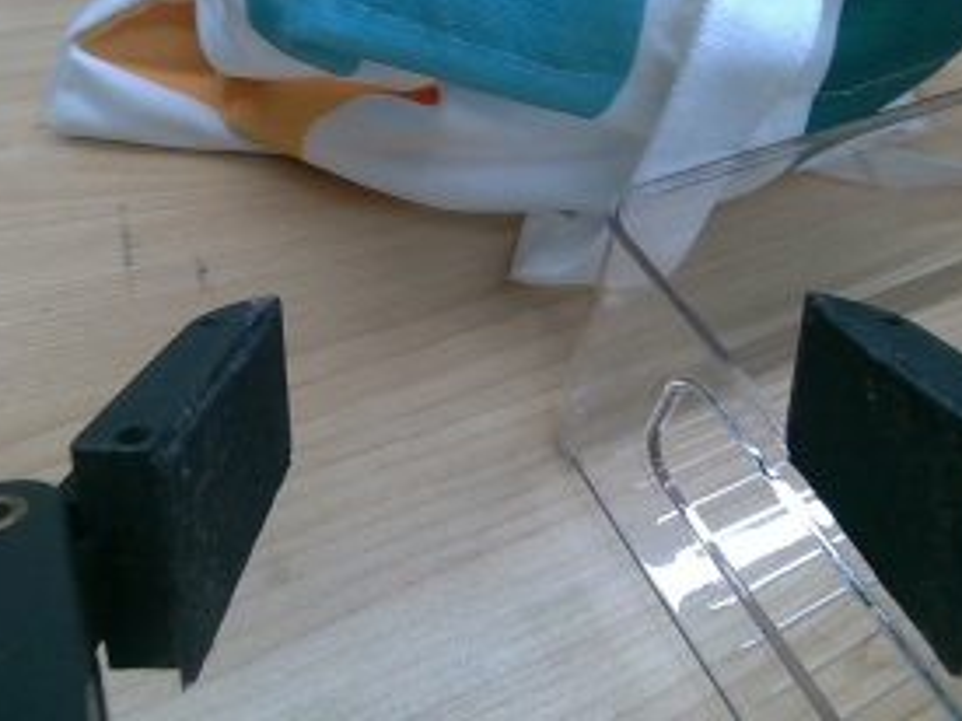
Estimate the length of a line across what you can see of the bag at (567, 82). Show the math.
Real size ≈ 26.5 cm
Edges: (54, 82), (918, 82)
Apparent size = 918 - 54 = 864 px
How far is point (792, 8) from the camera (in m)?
0.15
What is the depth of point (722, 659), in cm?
16.8
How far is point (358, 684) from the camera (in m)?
0.16
